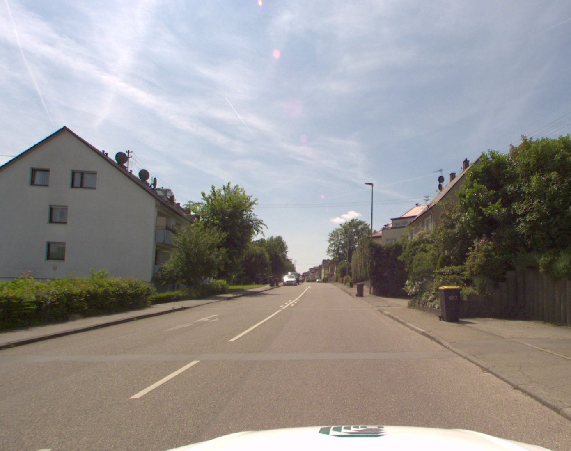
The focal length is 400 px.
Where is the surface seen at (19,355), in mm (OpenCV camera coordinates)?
(-5297, 2656, 8774)

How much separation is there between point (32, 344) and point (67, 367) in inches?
140

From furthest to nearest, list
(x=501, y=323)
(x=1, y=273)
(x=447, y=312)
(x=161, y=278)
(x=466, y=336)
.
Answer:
1. (x=1, y=273)
2. (x=161, y=278)
3. (x=447, y=312)
4. (x=501, y=323)
5. (x=466, y=336)

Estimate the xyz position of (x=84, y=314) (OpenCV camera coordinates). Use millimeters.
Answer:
(-6643, 3044, 14458)

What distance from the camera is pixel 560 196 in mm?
10894

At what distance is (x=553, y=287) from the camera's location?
35.1 feet

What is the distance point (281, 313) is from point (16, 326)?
8.53 m

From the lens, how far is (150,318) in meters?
15.2

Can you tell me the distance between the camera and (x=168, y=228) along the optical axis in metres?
32.5

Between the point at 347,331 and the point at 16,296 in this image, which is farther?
the point at 16,296

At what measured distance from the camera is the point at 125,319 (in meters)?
14.2

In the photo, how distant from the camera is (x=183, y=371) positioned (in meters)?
6.59

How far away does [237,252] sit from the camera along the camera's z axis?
34.9 m

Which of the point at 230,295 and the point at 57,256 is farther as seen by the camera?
the point at 57,256

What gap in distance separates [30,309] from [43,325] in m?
0.58

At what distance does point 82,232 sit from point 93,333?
2204cm

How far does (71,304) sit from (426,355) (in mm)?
11671

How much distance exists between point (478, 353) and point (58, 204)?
1266 inches

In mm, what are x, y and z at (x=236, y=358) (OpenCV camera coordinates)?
(-883, 2505, 7575)

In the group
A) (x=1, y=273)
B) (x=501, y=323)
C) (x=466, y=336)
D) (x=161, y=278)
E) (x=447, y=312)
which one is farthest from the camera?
(x=1, y=273)

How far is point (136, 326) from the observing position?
13.0 meters

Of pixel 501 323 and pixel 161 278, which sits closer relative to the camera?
pixel 501 323

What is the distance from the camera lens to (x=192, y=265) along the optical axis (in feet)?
89.2
